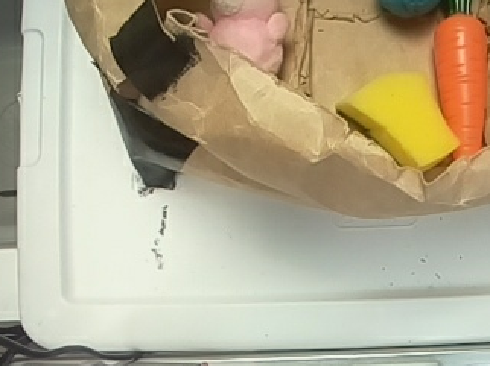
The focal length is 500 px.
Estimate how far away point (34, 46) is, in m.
0.292
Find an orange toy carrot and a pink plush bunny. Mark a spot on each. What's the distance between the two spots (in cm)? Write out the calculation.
Orange toy carrot: pixel (461, 35), depth ≈ 26.3 cm
Pink plush bunny: pixel (248, 25), depth ≈ 25.4 cm
Difference across the image ≈ 11.2 cm
Depth difference = 26.3 - 25.4 = 0.9 cm
Total distance = √(difference across the image² + depth difference²) = √(11.2² + 0.9²) = 11.2 cm
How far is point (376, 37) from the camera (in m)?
0.287
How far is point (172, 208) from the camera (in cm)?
28.3
